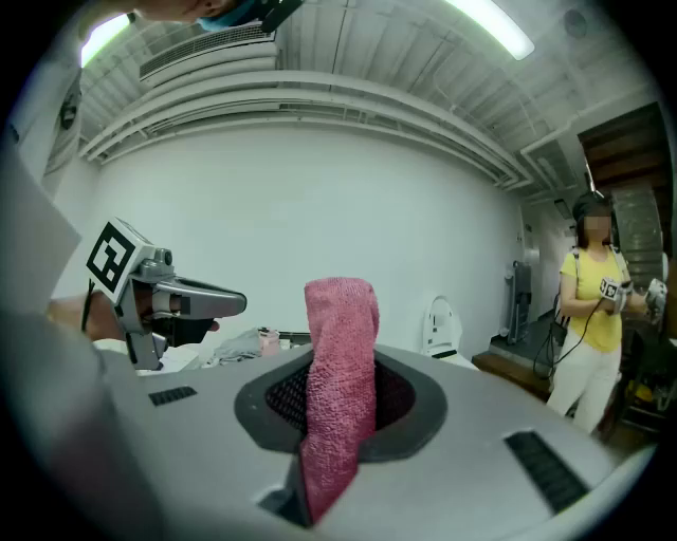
How far away from the viewer does the cloth at x=341, y=350 sit? A rough figure will do. Answer: 7 centimeters
Depth to the surface at x=222, y=281, please. A rough figure will do. Answer: 109 centimeters
How far back from the lens is the surface at x=322, y=122? A rough figure will do. Answer: 116 centimeters
Tell me how far into the scene the surface at x=472, y=301 sits, measured from the camera. A rough figure will do. Answer: 146 centimeters
Judge whether the surface at x=363, y=275 lies more than 56 centimeters away from the camera. Answer: yes
How far is the surface at x=239, y=296 from where the picture was taken? A rough figure will do. Answer: 17 centimeters
Between the surface at x=476, y=256 and the surface at x=268, y=190, which is further from where the shot was taken? Answer: the surface at x=476, y=256
distance the cloth at x=341, y=350 and the surface at x=268, y=190
A rough figure will do. Answer: 139 centimeters
